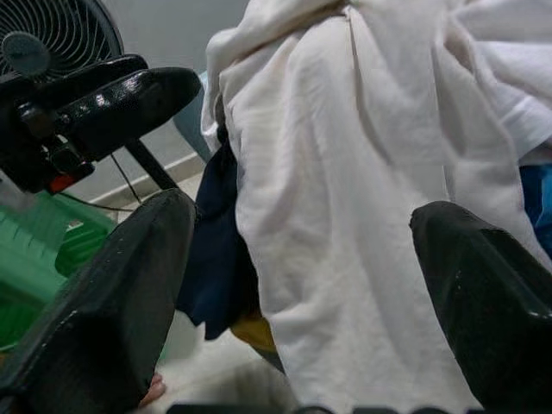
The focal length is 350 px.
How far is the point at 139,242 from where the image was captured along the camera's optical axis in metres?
0.069

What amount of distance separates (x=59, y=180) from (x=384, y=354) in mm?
184

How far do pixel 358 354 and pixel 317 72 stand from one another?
0.438ft

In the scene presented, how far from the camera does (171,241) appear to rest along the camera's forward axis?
0.268ft

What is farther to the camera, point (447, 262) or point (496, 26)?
point (496, 26)

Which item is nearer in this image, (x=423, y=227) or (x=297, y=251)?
(x=423, y=227)

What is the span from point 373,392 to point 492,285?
123mm

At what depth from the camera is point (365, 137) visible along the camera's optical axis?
0.521ft

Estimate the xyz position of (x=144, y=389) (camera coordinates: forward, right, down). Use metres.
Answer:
(0.069, -0.027, 0.037)

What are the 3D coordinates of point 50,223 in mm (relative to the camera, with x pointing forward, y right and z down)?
(807, -532, 46)

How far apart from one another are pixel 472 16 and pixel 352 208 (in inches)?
3.77

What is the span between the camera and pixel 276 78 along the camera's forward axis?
0.549 ft

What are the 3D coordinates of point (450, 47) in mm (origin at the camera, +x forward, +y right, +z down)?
(149, 75, -68)

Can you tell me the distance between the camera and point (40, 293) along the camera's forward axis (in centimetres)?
70.2

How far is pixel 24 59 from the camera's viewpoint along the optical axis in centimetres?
52.0

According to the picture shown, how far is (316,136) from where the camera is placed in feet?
0.528

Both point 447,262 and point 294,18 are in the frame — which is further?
point 294,18

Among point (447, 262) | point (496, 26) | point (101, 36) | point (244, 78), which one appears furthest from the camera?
point (101, 36)

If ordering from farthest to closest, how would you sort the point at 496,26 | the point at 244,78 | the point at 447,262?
the point at 244,78
the point at 496,26
the point at 447,262

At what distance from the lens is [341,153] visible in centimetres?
16.2

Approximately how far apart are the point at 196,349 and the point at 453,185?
0.948 m

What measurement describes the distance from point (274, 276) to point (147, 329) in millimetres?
106

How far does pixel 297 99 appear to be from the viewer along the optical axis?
16.1cm
